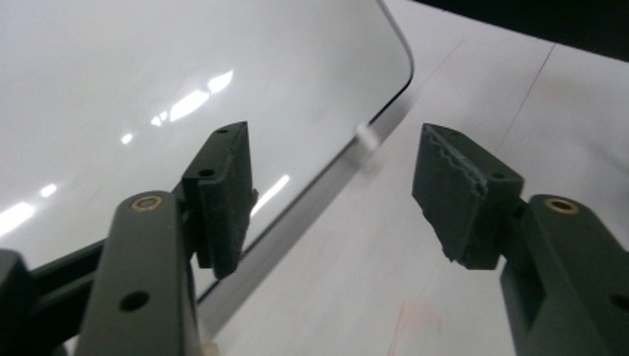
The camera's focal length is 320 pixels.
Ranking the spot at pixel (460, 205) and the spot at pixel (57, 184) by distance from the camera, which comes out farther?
Farther: the spot at pixel (57, 184)
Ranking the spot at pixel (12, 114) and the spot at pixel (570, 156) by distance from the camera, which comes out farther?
Farther: the spot at pixel (570, 156)
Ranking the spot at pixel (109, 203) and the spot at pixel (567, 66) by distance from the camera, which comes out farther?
Farther: the spot at pixel (567, 66)
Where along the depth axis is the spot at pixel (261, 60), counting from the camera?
20.9 centimetres, roughly.
